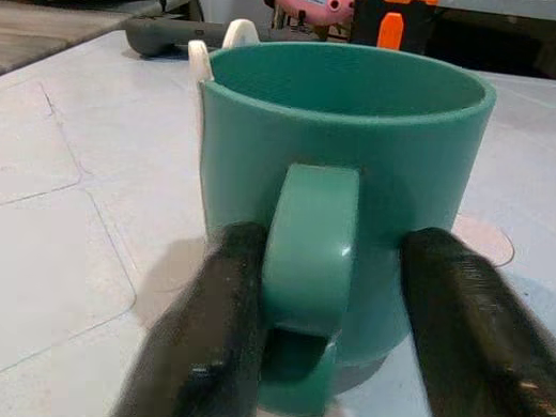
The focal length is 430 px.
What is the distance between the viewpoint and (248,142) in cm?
10.0

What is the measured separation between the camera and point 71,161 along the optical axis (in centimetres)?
26.3

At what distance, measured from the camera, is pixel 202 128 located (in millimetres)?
117

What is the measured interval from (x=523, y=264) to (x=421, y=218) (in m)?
0.139

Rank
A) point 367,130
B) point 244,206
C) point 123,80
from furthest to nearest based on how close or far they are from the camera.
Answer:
point 123,80
point 244,206
point 367,130

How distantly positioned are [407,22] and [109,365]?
1.344 feet

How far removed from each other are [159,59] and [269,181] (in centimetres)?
41.7

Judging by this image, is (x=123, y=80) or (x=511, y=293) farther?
(x=123, y=80)

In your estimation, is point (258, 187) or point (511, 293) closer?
point (511, 293)

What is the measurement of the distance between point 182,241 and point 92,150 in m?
0.113

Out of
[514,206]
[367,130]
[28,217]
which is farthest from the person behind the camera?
[514,206]

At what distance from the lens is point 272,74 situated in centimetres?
15.7

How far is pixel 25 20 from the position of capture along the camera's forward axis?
543 millimetres

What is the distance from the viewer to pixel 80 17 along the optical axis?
0.582 m

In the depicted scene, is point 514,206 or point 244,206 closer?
point 244,206

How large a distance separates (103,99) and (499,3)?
450 mm

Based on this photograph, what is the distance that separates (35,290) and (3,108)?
21.3 centimetres

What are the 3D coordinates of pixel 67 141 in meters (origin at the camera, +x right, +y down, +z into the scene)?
(-0.135, -0.043, 0.285)

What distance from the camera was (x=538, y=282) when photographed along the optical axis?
199 mm

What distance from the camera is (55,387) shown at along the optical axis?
138 millimetres

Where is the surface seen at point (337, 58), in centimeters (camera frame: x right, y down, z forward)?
(2.1, -5.4, 15.8)

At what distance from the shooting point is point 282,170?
0.097 m

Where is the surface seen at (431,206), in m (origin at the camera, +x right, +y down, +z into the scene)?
(0.038, 0.000, 0.105)
